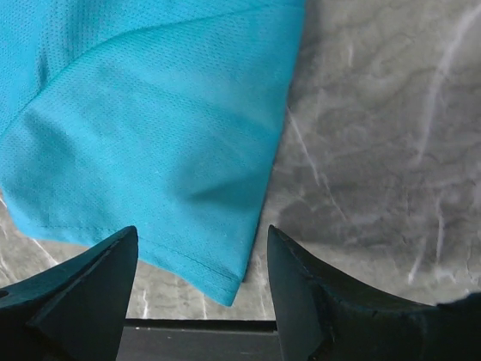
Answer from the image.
Depth-wise, along the approach, the teal cloth at pixel 117,109 lies in front of the fingers by 4.2 centimeters.
Measured sideways from the fingers, the position of the teal cloth at pixel 117,109 is 3.7 centimeters to the left.
